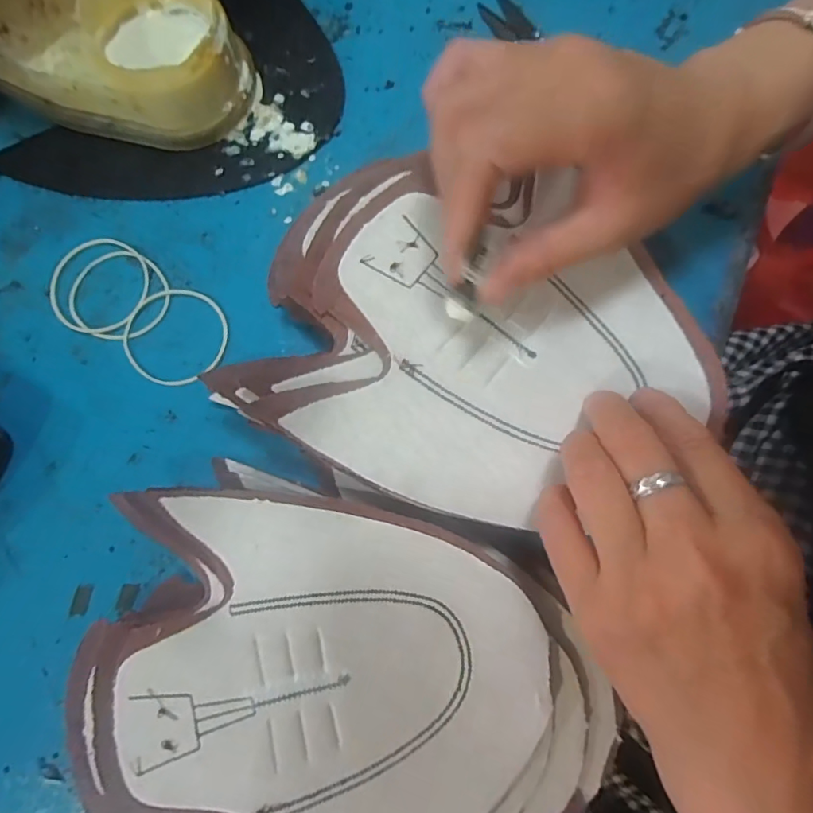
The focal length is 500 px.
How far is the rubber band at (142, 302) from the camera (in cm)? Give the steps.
Opposite edges: (125, 243), (76, 332)
Actual size ≈ 5.3 cm
Size in the image = √((125 − 76)² + (332 − 243)²) = 102 px
Depth = focal length × actual size / size in the image = 500 × 5.3 / 102 = 26.0 cm
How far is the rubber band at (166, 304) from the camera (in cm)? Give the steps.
Opposite edges: (121, 337), (229, 337)
Actual size ≈ 5.6 cm
Size in the image = 229 − 121 = 108 px
Depth = focal length × actual size / size in the image = 500 × 5.6 / 108 = 25.9 cm
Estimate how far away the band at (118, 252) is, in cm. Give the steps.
Opposite edges: (102, 238), (102, 339)
Actual size ≈ 5.4 cm
Size in the image = 339 − 238 = 101 px
Depth = focal length × actual size / size in the image = 500 × 5.4 / 101 = 26.7 cm
